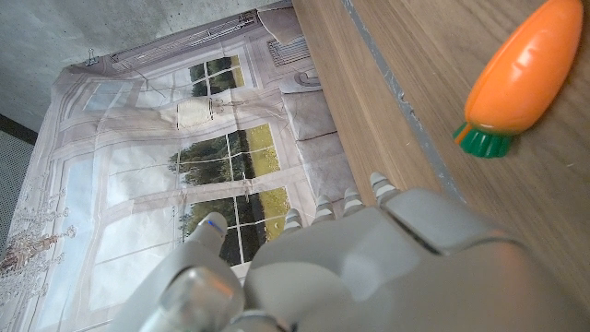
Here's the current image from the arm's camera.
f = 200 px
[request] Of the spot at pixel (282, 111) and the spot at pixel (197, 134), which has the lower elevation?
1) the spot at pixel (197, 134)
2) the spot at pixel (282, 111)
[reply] 2) the spot at pixel (282, 111)
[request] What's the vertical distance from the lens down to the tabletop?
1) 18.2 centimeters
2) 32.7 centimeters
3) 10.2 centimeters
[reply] 1) 18.2 centimeters
